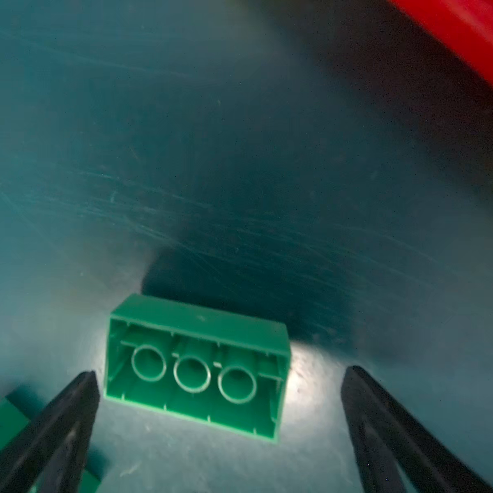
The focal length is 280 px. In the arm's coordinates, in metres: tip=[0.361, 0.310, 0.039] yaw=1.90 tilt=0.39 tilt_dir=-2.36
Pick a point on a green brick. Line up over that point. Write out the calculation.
Green brick: at (198, 367)
Spot straight below the gripper: (205, 385)
Error right in the picture ≈ -0.004 m
Error up in the picture ≈ 0.004 m
Picture right, in the arm's axes = (cos(yaw), sin(yaw)) = (cos(1.90), sin(1.90)) = (-0.323, 0.946)
Picture up, in the arm's axes = (-sin(yaw), cos(yaw)) = (-0.946, -0.323)
Move = error right * picture right + error up * picture up = -0.004 * (-0.323, 0.946) + 0.004 * (-0.946, -0.323) = (-0.002, -0.005) m
New position = tip + move = (0.361, 0.310) + (-0.002, -0.005) = (0.359, 0.305) m
Length of the move = sqrt((-0.002)^2 + (-0.005)^2) = 0.005 m
Lined up before the move (within 0.02 m)? 0.005 < 0.02, so yes
